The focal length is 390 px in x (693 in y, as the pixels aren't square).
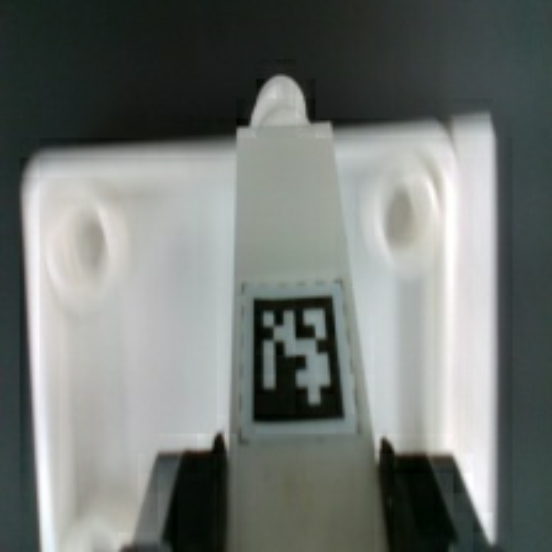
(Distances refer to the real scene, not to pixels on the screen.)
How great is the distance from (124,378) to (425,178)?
18.5 centimetres

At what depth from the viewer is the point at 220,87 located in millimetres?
220

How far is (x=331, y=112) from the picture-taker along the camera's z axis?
0.224m

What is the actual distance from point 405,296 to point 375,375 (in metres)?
0.032

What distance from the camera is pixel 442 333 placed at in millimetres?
231

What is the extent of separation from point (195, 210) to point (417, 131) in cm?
13.1

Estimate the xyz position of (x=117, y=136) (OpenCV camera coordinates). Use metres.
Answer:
(-0.091, -0.042, 0.218)

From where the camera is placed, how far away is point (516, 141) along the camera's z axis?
0.232 metres

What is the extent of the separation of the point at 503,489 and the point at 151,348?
0.733ft

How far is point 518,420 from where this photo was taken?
24.5 centimetres

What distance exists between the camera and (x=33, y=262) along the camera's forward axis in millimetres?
218

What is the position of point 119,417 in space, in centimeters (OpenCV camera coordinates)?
(-9.3, 4.8, 22.6)

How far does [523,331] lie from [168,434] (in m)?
0.218

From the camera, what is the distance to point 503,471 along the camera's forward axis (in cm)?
24.6

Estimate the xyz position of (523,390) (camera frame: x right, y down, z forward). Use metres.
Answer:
(0.152, 0.042, 0.244)

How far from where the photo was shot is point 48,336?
219 millimetres

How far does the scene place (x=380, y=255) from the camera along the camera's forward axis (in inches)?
9.13

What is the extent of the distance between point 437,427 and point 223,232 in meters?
0.143
